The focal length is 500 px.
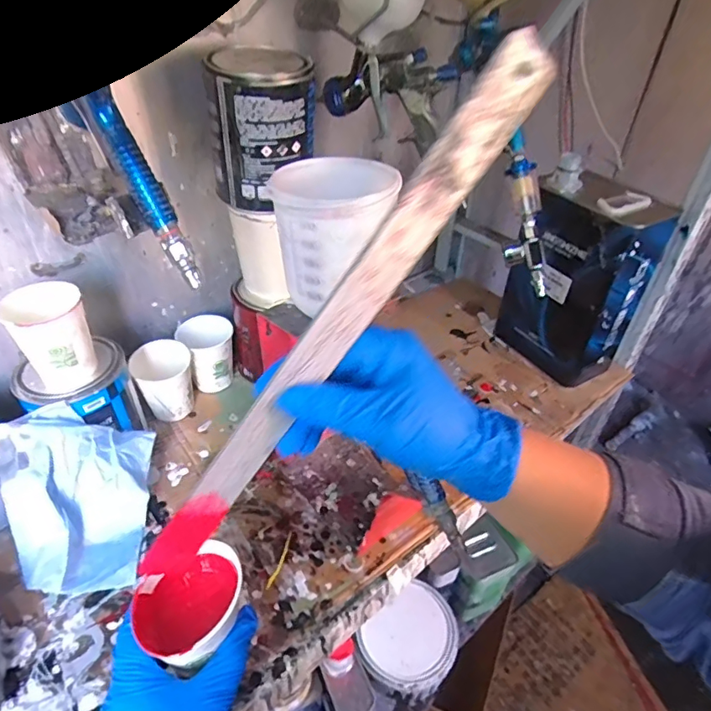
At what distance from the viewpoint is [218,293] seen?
2.285ft

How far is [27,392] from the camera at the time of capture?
50.5 cm

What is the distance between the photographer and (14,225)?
494mm

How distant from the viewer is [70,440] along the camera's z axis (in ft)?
1.634

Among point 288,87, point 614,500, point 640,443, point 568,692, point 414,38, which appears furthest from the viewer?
point 640,443

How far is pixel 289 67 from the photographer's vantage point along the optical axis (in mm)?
483

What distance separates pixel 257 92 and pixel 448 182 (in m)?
0.301

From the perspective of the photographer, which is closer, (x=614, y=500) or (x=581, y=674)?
(x=614, y=500)

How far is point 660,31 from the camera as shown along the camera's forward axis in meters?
1.317

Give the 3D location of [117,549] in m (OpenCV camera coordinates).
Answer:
(-0.241, 0.197, 0.511)

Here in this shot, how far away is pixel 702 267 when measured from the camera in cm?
128.6

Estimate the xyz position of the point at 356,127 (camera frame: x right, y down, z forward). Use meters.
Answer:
(0.002, -0.317, 0.700)

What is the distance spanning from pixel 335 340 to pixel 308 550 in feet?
1.096

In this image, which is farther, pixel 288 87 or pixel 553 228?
pixel 553 228

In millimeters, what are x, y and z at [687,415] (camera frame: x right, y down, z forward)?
(943, 170, 1432)

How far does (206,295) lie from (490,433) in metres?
0.502

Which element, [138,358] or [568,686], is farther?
[568,686]

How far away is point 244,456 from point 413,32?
0.681 meters

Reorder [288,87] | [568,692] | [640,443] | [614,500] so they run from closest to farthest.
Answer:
[614,500] → [288,87] → [568,692] → [640,443]

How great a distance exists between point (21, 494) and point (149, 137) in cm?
38.3

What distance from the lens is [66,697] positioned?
16.60 inches

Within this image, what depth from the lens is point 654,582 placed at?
312 millimetres

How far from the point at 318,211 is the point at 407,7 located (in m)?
0.301
